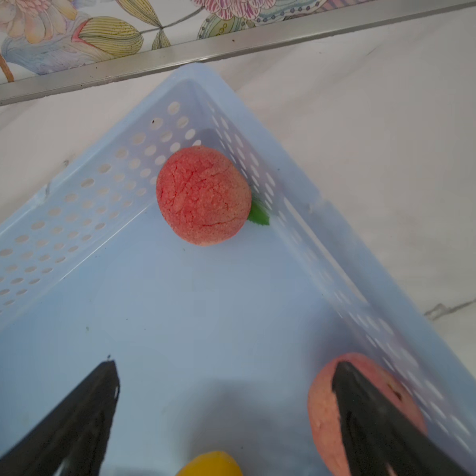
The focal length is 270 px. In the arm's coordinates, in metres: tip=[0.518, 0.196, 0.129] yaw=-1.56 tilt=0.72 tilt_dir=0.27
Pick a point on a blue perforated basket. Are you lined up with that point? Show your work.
Blue perforated basket: pixel (219, 324)
Where the gripper would land if lowered vertically: (255, 336)
Error right in the picture: about -0.027 m
Error up in the picture: about 0.007 m
Picture right, in the arm's axes = (cos(yaw), sin(yaw)) = (cos(-1.56), sin(-1.56)) = (0.011, -1.000)
Picture up, in the arm's axes = (-sin(yaw), cos(yaw)) = (1.000, 0.011)
Move = error right * picture right + error up * picture up = -0.027 * (0.011, -1.000) + 0.007 * (1.000, 0.011) = (0.007, 0.027) m
Goal = tip + move = (0.518, 0.196) + (0.007, 0.027) = (0.525, 0.223) m
Length of the move = sqrt(0.007^2 + 0.027^2) = 0.028 m
Lined up (within 0.02 m)? 0.028 >= 0.02, so no
